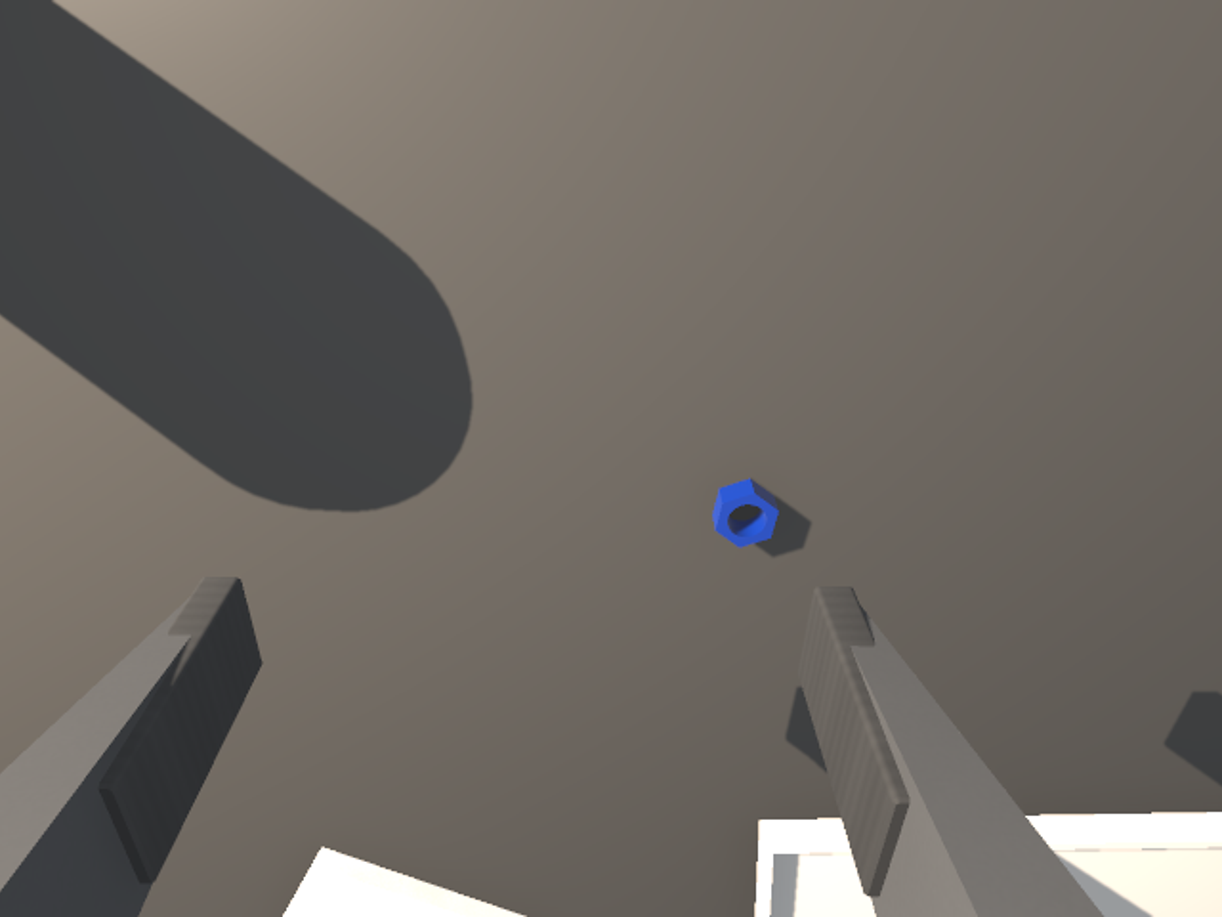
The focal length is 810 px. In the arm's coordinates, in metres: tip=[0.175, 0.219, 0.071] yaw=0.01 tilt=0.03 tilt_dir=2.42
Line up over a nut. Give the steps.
Nut: at (751, 526)
Going straight down, the gripper lands at: (559, 407)
Offset right in the image ≈ 0.056 m
Offset up in the image ≈ -0.035 m
Image right, in the arm's axes = (cos(yaw), sin(yaw)) = (cos(0.01), sin(0.01)) = (1.000, 0.010)
Image up, in the arm's axes = (-sin(yaw), cos(yaw)) = (-0.010, 1.000)
Move = offset right × image right + offset up × image up = 0.056 × (1.000, 0.010) + (-0.035) × (-0.010, 1.000) = (0.056, -0.034) m
New position = tip + move = (0.175, 0.219) + (0.056, -0.034) = (0.231, 0.185) m
Length of the move = √(0.056² + (-0.034)²) = 0.066 m
Lined up before moving (within 0.02 m)? 0.066 ≥ 0.02, so no
